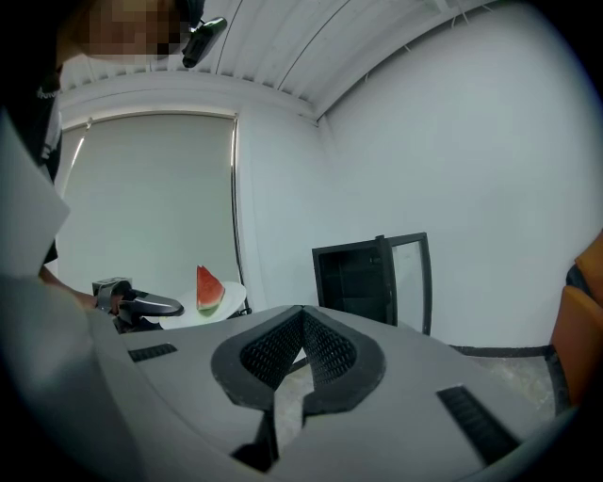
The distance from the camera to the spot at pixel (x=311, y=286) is 1.23 m.
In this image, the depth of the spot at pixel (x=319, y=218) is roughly 1.42 m.
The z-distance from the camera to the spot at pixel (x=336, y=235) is 1.51 m.
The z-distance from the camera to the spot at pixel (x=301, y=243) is 1.26 m.
